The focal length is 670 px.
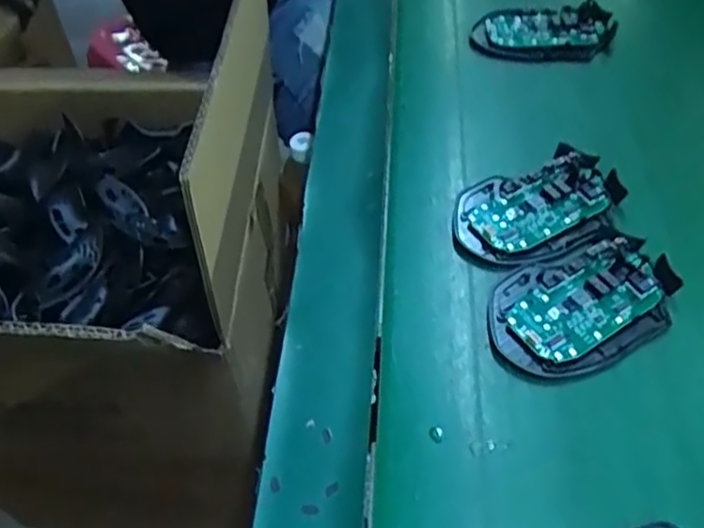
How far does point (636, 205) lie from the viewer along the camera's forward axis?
44.1 cm

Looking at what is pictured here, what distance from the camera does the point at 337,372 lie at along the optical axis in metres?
0.358

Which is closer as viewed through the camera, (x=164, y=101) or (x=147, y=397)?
(x=147, y=397)

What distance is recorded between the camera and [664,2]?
24.12 inches

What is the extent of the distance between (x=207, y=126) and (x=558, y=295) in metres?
0.244

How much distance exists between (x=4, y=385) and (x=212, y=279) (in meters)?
0.258

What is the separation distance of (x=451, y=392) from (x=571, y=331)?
0.247 ft

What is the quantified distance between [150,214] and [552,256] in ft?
1.376

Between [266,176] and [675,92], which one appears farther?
[266,176]

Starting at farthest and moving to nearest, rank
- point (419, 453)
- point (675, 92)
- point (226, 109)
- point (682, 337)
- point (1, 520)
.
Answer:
point (1, 520) → point (675, 92) → point (226, 109) → point (682, 337) → point (419, 453)

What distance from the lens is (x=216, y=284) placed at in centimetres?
47.5

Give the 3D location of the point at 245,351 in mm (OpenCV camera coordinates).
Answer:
(-93, 77, 588)

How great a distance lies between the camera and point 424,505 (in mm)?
316

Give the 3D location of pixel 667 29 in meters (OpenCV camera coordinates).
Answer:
(0.275, -0.204, 0.586)

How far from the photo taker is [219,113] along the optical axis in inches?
18.05

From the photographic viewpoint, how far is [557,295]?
379 mm

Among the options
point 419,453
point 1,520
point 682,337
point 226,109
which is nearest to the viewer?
point 419,453

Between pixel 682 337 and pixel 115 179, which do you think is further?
pixel 115 179

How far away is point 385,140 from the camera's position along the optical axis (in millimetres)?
481

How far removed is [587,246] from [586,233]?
0.014 m

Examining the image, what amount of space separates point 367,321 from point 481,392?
74 millimetres

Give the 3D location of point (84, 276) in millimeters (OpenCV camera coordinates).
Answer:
(-257, 12, 644)

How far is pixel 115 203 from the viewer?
688 mm
